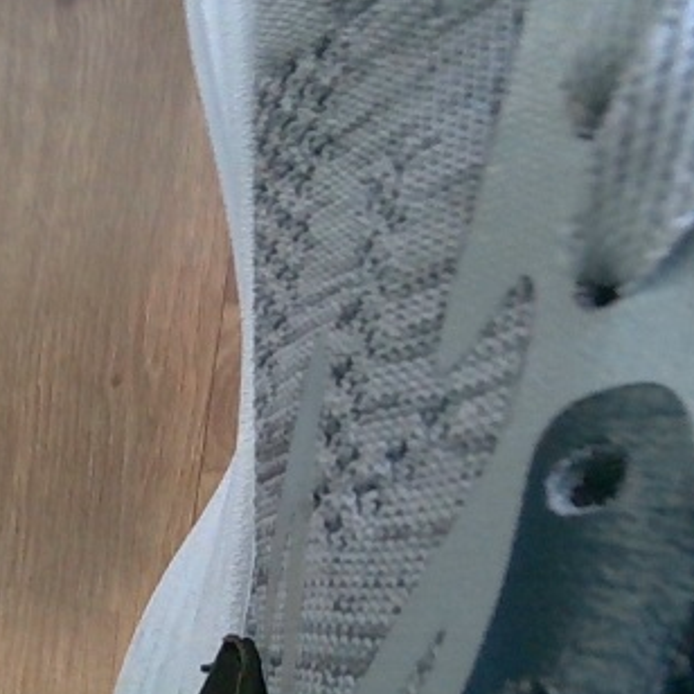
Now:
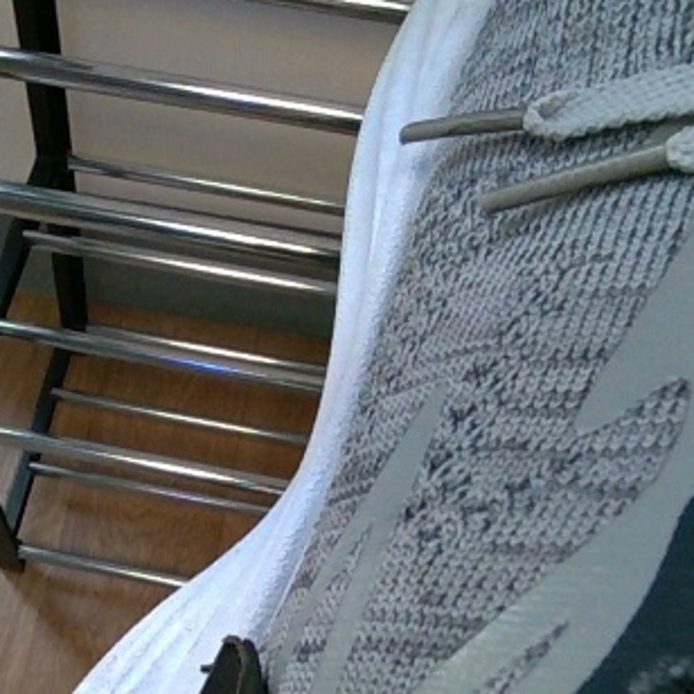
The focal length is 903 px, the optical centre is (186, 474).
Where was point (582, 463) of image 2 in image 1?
moved
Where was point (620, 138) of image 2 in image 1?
moved
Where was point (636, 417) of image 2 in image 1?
moved
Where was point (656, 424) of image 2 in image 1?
moved
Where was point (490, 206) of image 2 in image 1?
moved
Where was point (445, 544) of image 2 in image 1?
moved
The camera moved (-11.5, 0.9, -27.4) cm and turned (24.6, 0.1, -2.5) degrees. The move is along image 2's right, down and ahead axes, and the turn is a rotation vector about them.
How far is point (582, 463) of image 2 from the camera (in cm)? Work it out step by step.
In image 1: it moved, so can't triangulate
Depth by eye ≈ 7.7 cm
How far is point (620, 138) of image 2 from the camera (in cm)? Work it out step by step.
In image 1: it moved, so can't triangulate
Depth by eye ≈ 9.8 cm
